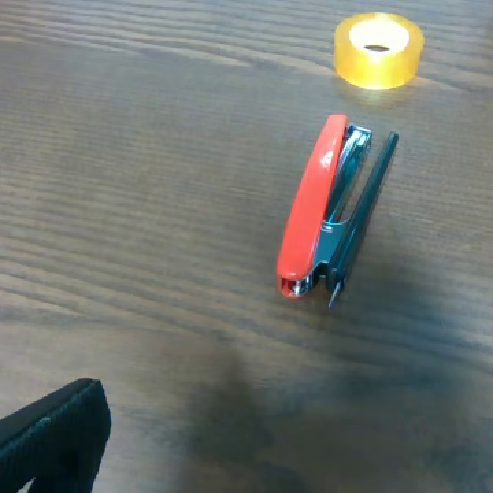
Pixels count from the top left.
How much should the hand move in the plane perpendicular to the gripper's axis to point right at the yellow tape roll at pixel 380,39? About 1.7 inches right and 2.6 inches up.
Distance from the jaw tips to the yellow tape roll at pixel 380,39 along the approach axis? It's 9.6 inches.
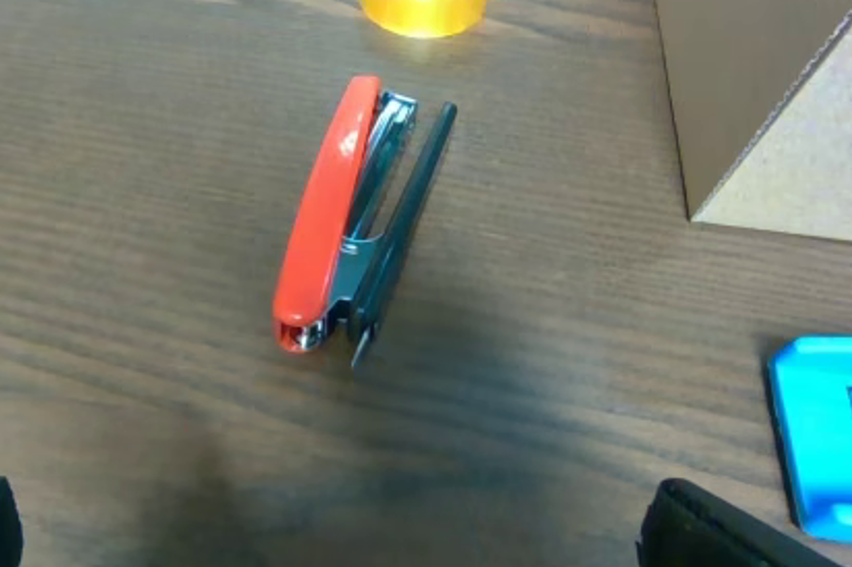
Distance from the jaw tips to the red stapler at pixel 342,272 along the approach axis? It's 4.2 inches.
